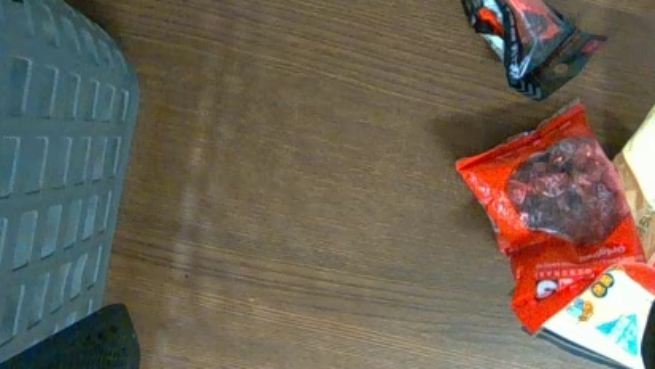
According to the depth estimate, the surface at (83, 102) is 30.6 centimetres from the camera.
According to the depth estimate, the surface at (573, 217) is 34.3 centimetres from the camera.
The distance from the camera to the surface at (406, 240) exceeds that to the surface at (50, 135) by 12.0 centimetres.
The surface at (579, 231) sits 34.1 centimetres from the camera.
